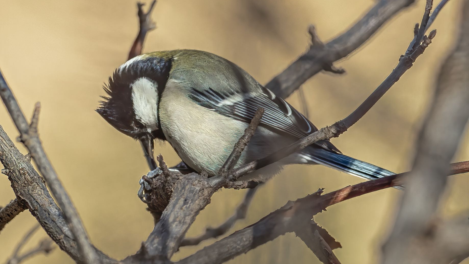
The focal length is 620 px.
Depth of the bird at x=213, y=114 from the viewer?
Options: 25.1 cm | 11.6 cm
25.1 cm
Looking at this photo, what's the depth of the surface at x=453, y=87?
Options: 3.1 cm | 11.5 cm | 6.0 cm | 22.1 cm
11.5 cm
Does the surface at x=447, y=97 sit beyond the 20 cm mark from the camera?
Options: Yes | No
No
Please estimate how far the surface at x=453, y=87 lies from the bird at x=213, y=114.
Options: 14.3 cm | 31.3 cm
14.3 cm
